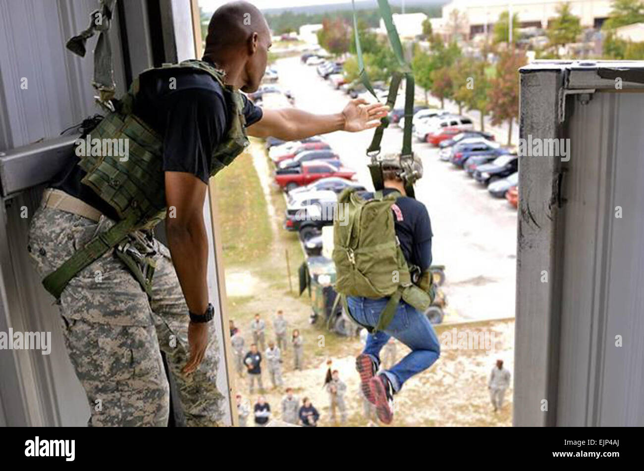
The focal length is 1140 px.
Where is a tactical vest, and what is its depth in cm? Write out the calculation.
Location: (141, 171)
Opposite edges: (44, 285), (222, 73)
Size in pixels = sqrt((222 - 44)^2 + (285 - 73)^2) = 277 px
Real size: about 76.2 cm
Depth = focal length * real size / size in pixels = 1140 * 76.2 / 277 = 313.6 cm
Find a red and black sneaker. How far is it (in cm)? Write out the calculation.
Location: (382, 397)
Opposite edges: (379, 374), (388, 423)
Size in pixels = sqrt((388 - 379)^2 + (423 - 374)^2) = 50 px
Real size: about 19.0 cm
Depth = focal length * real size / size in pixels = 1140 * 19.0 / 50 = 433.2 cm
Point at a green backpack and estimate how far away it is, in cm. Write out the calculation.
Location: (373, 256)
Opposite edges: (345, 190), (393, 318)
Size in pixels = sqrt((393 - 345)^2 + (318 - 190)^2) = 137 px
Real size: about 47.7 cm
Depth = focal length * real size / size in pixels = 1140 * 47.7 / 137 = 396.9 cm
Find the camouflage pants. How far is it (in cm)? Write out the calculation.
Location: (124, 331)
Opposite edges: (45, 207), (190, 425)
Size in pixels = sqrt((190 - 45)^2 + (425 - 207)^2) = 262 px
Real size: about 73.0 cm
Depth = focal length * real size / size in pixels = 1140 * 73.0 / 262 = 317.6 cm
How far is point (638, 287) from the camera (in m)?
2.88
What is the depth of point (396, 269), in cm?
399.0
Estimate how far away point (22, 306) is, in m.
3.20
